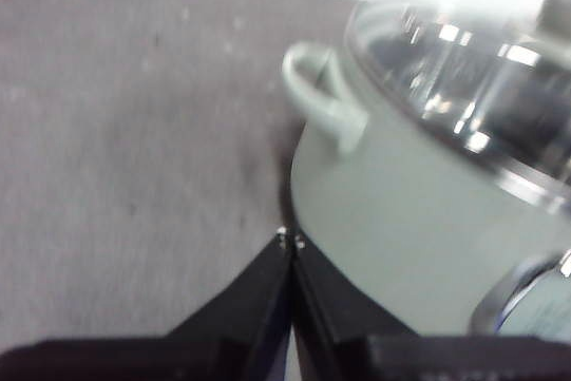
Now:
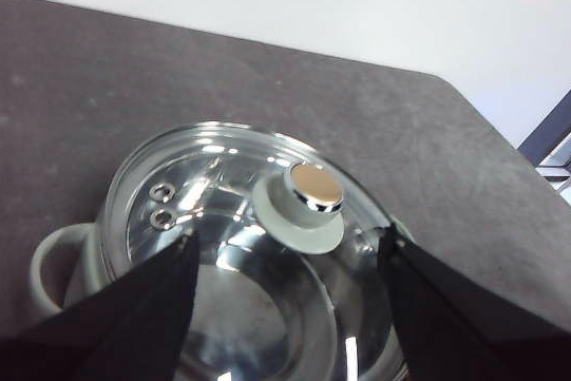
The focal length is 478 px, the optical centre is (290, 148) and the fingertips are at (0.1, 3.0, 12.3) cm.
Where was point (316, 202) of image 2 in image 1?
out of view
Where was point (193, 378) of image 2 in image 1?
[471, 165]
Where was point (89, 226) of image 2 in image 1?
[330, 55]
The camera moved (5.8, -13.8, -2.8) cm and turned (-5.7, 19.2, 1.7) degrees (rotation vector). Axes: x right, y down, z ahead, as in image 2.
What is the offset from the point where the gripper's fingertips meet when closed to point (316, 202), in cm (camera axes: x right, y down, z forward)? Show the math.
Same point in image 1: out of view, so can't triangulate
Depth by eye: about 30.5 cm
Right of the camera = (x - centre x) * depth / focal length = (316 - 290) * 30.5 / 478 = 1.7 cm
Down from the camera = (y - centre y) * depth / focal length = (202 - 148) * 30.5 / 478 = 3.4 cm
From the fingertips = (right, down, depth) - fingertips = (1.7, 3.4, 30.5) - (0.1, 3.0, 12.3) = (1.6, 0.4, 18.2) cm
Would closing now pinch that exact spot? no
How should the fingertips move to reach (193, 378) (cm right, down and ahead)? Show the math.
Same point in image 1: (471, 165)
Lens distortion: small
Without the rotation = (471, 165) rotated by (5.7, -19.2, -1.7) degrees = (303, 115)
Parallax in y = 115 - 378 = -263 px
Pixels from centre = 115 - 148 = -33 px
Depth = (focal length * move down - pixels from centre * move ahead) / parallax = (478 * (-13.8) - (-33) * (-2.8)) / (-263) = (-6596.4 - 92.4) / (-263) = -6688.8 / (-263) = 25.4 cm
Right of the camera = (x - centre x) * depth / focal length = (193 - 290) * 25.4 / 478 = -5.2 cm
Down from the camera = (y - centre y) * depth / focal length = (378 - 148) * 25.4 / 478 = 12.2 cm
From the fingertips = (right, down, depth) - fingertips = (-5.2, 12.2, 25.4) - (0.1, 3.0, 12.3) = (-5.3, 9.2, 13.1) cm
Would closing now pinch that exact spot? no
